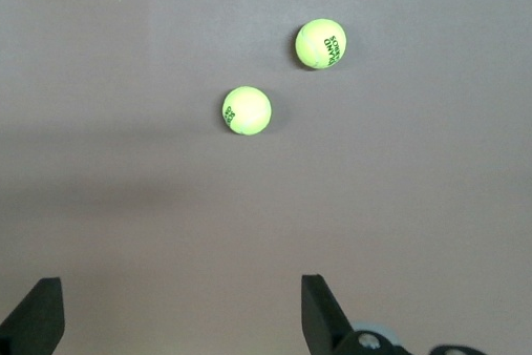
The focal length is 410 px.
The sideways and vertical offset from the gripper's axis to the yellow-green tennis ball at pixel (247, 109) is seven centimetres to the right and five centimetres up.
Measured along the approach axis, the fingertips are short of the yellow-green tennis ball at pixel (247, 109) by forty centimetres.
